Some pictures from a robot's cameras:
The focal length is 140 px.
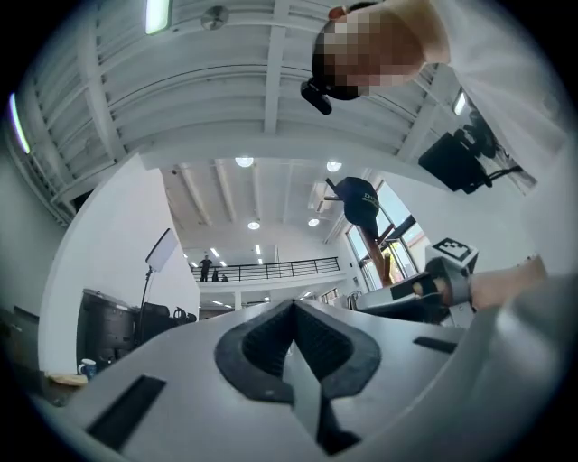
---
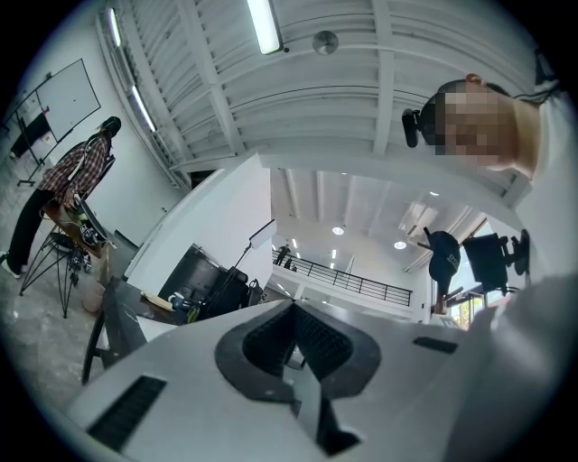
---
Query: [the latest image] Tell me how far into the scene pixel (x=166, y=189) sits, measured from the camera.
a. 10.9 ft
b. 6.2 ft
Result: a.
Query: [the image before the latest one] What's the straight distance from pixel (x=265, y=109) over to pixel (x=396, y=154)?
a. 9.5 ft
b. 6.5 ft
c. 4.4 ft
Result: b.
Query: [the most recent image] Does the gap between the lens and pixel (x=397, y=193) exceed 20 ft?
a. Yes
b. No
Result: b.
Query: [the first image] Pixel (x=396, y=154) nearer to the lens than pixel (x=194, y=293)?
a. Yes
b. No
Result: a.
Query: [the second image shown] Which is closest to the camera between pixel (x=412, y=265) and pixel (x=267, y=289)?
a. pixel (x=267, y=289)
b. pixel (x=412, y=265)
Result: b.
